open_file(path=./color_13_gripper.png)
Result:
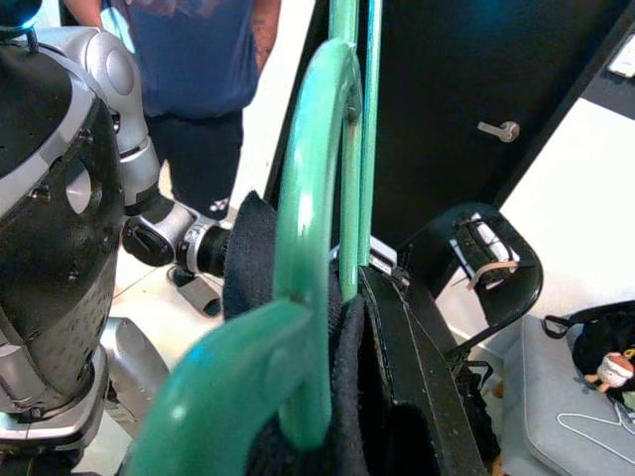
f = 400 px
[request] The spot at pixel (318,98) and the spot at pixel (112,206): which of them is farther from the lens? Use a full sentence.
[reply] In terms of distance to the camera, between the spot at pixel (318,98) and the spot at pixel (112,206) the larger belongs to the spot at pixel (112,206).
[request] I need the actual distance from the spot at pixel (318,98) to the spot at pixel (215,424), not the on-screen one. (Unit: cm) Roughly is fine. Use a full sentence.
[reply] The 3D distance between the spot at pixel (318,98) and the spot at pixel (215,424) comes to 5 centimeters.
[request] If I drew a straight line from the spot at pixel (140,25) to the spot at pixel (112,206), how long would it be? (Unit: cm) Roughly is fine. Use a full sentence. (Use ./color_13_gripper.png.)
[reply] The actual distance between the spot at pixel (140,25) and the spot at pixel (112,206) is close to 74 centimeters.
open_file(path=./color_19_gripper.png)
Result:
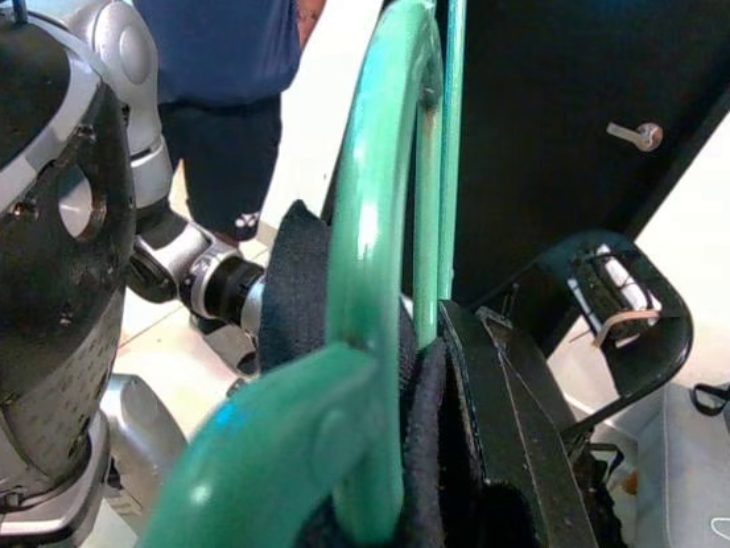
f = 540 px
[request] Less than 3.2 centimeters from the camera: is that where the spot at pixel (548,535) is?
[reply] nope
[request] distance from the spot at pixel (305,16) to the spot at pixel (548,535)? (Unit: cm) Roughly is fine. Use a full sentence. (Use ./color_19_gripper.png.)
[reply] The spot at pixel (305,16) and the spot at pixel (548,535) sit about 108 centimeters from each other.
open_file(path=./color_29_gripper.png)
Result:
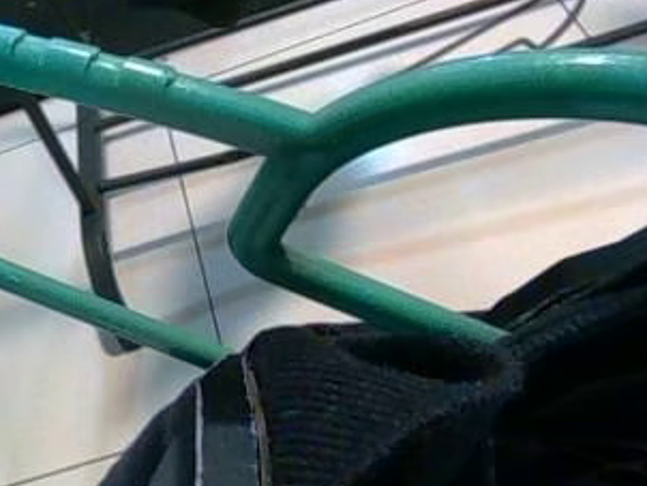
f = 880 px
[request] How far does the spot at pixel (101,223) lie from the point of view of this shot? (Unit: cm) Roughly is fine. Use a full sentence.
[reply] The range from the camera to the spot at pixel (101,223) is 100 centimeters.
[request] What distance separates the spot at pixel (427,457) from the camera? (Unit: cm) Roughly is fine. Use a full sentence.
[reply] From the viewpoint of this photo, the spot at pixel (427,457) is 8 centimeters away.
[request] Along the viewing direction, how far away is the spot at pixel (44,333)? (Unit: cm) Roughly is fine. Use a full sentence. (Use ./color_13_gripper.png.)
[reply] The distance between the lens and the spot at pixel (44,333) is 29 centimeters.
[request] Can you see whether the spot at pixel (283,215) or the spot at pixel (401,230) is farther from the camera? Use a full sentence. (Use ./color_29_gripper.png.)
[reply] Of the two, the spot at pixel (283,215) and the spot at pixel (401,230), the farther is the spot at pixel (401,230).
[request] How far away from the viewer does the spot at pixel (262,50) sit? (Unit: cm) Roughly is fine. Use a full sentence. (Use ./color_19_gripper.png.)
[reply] Seen from the camera, the spot at pixel (262,50) lies at a depth of 97 centimeters.
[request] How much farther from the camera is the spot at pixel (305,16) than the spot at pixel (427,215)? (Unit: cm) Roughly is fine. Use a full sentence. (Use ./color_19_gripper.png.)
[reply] Relative to the camera, the spot at pixel (305,16) is deeper than the spot at pixel (427,215) by 89 centimeters.
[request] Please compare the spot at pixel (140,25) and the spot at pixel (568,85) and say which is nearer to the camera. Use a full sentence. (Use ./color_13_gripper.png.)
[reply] When the spot at pixel (140,25) and the spot at pixel (568,85) are compared by distance to the camera, the closer is the spot at pixel (140,25).
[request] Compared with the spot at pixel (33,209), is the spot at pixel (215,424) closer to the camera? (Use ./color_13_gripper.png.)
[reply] yep
